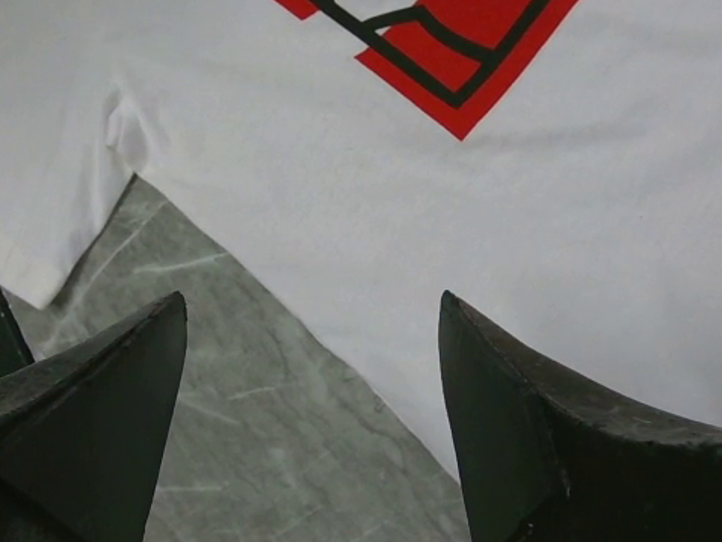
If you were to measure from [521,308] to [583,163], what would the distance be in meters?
0.067

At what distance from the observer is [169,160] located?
1.058 ft

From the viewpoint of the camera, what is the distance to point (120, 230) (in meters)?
0.344

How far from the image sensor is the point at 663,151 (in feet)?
0.794

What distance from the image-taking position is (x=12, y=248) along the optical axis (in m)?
0.369

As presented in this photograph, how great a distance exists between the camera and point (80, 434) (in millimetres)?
88

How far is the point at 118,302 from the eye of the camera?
348mm

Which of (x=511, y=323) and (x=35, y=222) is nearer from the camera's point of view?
(x=511, y=323)

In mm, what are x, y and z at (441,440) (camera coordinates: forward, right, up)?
(282, 37, -78)

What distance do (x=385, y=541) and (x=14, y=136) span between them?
12.89 inches

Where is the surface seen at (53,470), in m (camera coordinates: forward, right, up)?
(0.080, -0.042, -0.027)

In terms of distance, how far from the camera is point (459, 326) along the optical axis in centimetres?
12.5

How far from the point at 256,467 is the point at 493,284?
162 millimetres

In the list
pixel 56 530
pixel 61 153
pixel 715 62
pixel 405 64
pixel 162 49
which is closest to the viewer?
pixel 56 530

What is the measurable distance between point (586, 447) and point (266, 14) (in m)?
0.287

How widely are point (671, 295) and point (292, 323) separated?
174 millimetres

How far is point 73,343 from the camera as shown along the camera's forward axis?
36.4 cm

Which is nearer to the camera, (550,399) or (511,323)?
(550,399)

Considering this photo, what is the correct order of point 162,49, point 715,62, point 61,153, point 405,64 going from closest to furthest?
1. point 715,62
2. point 405,64
3. point 162,49
4. point 61,153

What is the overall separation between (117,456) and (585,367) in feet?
0.684

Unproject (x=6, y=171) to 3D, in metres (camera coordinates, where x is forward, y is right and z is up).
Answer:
(0.368, -0.230, 0.064)

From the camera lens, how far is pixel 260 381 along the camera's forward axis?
0.318 m
